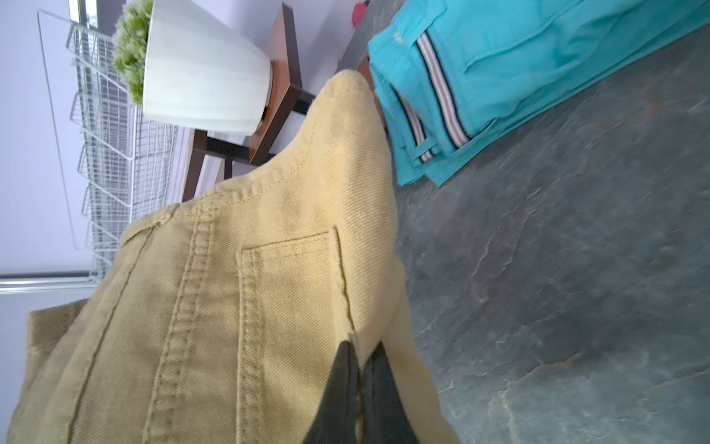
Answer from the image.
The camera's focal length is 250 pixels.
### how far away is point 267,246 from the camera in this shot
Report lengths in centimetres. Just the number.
12.5

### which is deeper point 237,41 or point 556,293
point 237,41

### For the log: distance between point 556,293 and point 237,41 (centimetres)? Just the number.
41.3

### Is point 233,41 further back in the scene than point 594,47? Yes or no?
yes

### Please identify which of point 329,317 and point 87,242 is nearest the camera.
point 329,317

